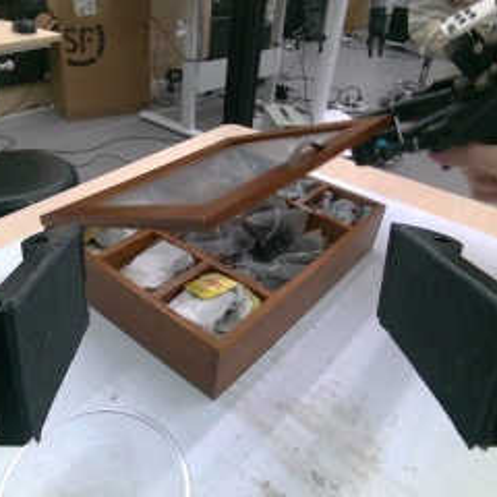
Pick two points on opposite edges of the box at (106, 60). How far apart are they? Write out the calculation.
Real size: about 55.2 cm
Endpoints: (50, 60), (148, 60)
Size in the image = 148 - 50 = 98 px
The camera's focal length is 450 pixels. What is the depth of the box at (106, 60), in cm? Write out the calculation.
Distance from the camera = focal length * real size / size in the image = 450 * 55.2 / 98 = 253.5 cm
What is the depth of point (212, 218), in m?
0.247
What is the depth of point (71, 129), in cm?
248.3
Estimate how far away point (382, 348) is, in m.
0.350
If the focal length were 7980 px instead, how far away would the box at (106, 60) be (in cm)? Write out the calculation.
Distance from the camera = focal length * real size / size in the image = 7980 * 55.2 / 98 = 4494.9 cm
